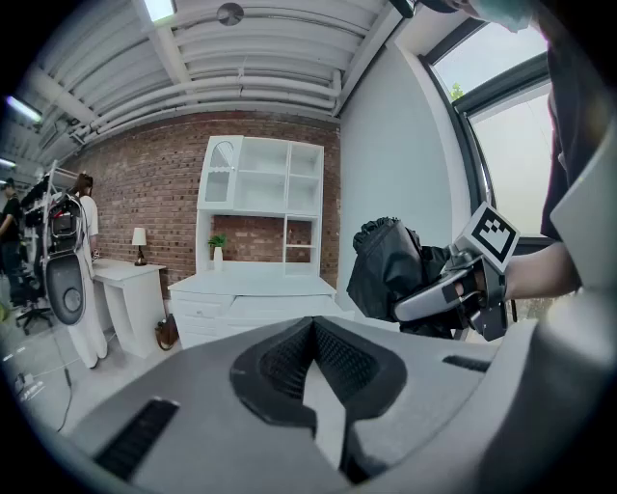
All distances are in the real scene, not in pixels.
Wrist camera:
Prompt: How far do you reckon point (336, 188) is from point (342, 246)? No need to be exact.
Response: 0.7 metres

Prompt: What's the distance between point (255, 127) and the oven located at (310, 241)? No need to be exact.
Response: no oven in this image

